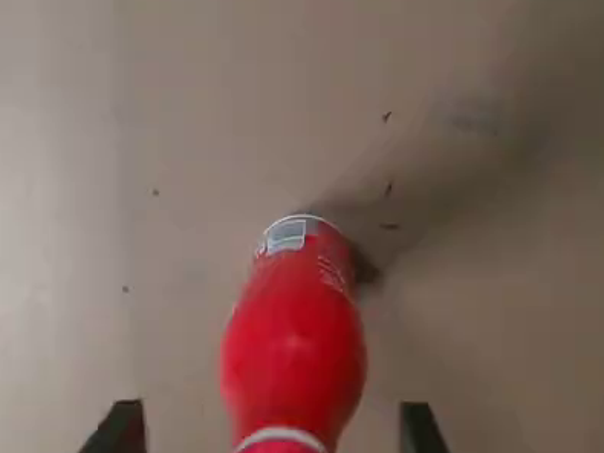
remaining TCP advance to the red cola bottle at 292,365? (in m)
0.017 m
